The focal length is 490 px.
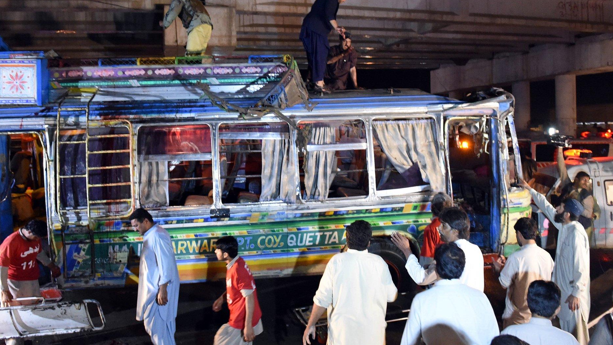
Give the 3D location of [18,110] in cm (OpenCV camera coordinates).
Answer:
(-381, -82, 641)

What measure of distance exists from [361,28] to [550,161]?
28.1ft

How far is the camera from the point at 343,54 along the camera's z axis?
29.2 ft

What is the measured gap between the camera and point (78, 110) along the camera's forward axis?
6.38m

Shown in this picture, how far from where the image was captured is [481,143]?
767 centimetres

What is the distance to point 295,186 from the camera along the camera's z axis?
6.83 meters

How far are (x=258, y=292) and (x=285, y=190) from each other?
2.04 metres

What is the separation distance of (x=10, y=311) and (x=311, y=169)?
4.00 meters

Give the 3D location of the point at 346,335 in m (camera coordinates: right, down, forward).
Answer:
(0.31, 1.27, 3.80)

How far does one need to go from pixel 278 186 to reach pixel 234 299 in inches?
96.3

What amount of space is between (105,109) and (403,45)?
17949 millimetres

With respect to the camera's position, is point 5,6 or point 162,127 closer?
point 162,127

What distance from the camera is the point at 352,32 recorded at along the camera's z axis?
18856mm

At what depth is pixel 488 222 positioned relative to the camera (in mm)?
8001

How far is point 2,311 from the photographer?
17.2ft

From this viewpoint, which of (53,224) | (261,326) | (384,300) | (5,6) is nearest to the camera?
(384,300)

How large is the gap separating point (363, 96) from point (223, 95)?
6.93 feet

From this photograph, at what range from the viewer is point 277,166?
683 centimetres

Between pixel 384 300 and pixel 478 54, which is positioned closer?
pixel 384 300

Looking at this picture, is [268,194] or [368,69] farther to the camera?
[368,69]

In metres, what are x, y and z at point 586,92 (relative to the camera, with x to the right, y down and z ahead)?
(18.34, -5.21, 32.24)

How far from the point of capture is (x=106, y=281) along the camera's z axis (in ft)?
21.1

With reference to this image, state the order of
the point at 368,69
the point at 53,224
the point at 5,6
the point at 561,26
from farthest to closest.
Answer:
1. the point at 368,69
2. the point at 561,26
3. the point at 5,6
4. the point at 53,224
